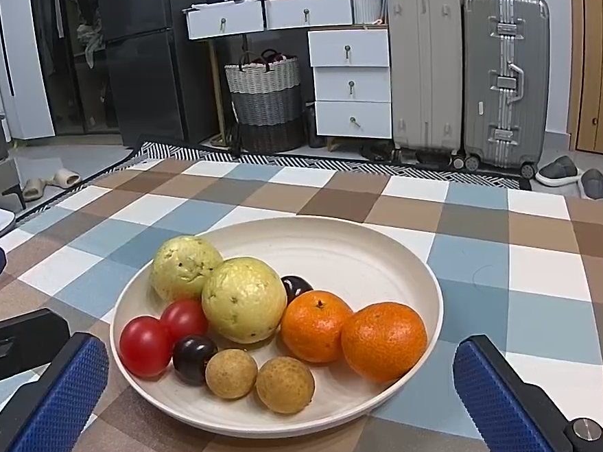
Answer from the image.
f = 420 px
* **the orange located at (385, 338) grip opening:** 1.7 in
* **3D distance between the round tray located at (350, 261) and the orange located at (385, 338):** 4.9 in
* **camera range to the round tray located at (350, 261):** 12.4 in
